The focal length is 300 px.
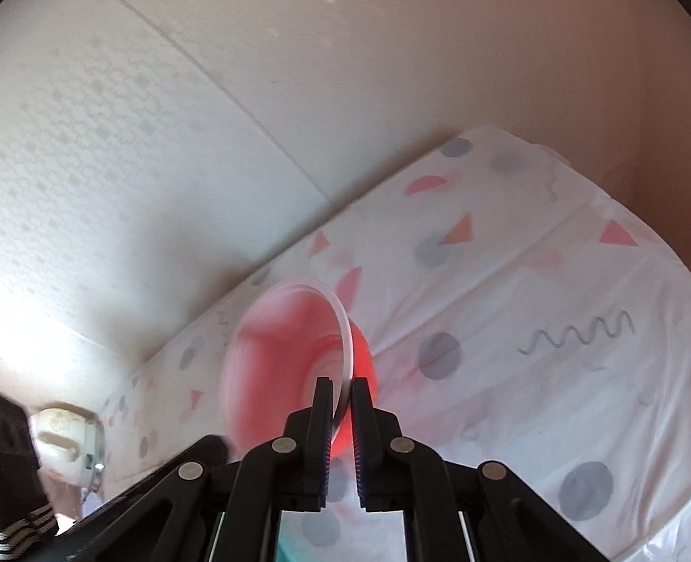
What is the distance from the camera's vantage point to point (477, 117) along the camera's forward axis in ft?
0.936

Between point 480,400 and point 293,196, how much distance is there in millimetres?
260

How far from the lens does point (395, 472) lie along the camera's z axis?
69 millimetres

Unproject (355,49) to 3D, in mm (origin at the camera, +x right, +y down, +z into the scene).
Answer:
(10, -213, 216)

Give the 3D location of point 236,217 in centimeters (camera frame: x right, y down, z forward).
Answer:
(-11.5, -6.8, 30.1)

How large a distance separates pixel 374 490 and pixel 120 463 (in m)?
0.469

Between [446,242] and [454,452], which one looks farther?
[446,242]

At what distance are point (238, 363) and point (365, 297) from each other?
95 millimetres

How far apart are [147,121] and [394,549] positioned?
0.361m

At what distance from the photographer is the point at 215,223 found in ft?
0.971

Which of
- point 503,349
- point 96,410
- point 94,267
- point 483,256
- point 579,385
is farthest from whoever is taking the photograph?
point 96,410

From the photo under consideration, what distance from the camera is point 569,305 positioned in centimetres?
11.9

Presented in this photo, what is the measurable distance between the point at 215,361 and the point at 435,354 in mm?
212

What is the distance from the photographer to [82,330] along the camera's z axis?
0.312 m

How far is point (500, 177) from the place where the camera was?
7.30 inches

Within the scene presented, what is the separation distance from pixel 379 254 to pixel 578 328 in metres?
0.141

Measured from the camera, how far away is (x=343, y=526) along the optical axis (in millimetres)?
125

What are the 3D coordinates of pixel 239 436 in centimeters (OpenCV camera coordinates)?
(-6.5, 9.4, 15.8)

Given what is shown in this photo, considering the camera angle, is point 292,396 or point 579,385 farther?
point 292,396

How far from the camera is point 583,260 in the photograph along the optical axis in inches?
4.85

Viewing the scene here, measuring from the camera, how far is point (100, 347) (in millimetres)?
341

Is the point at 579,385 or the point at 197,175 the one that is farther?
the point at 197,175

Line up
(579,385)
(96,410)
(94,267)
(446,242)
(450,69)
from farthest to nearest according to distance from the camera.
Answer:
(96,410)
(94,267)
(450,69)
(446,242)
(579,385)
